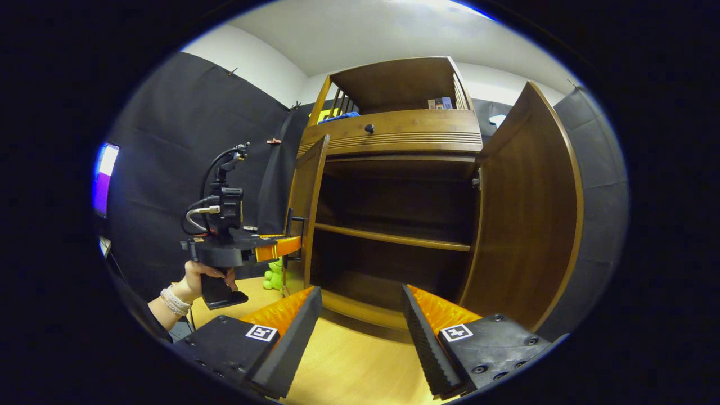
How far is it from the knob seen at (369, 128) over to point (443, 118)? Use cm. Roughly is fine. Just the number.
20
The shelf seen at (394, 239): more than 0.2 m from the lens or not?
yes
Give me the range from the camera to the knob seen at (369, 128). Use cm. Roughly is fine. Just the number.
43
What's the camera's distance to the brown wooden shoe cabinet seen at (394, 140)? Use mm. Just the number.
418
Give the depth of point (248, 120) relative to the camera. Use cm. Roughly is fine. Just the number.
89
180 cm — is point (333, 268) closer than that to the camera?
yes
